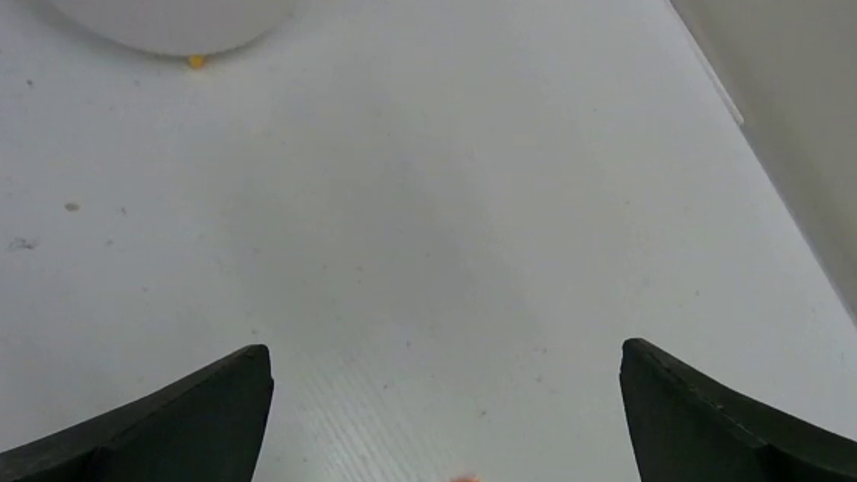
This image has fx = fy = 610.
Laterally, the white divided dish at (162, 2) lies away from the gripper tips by 136 mm to the left.
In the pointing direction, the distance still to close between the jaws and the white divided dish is 198 mm.
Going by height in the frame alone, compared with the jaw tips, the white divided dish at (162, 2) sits higher.
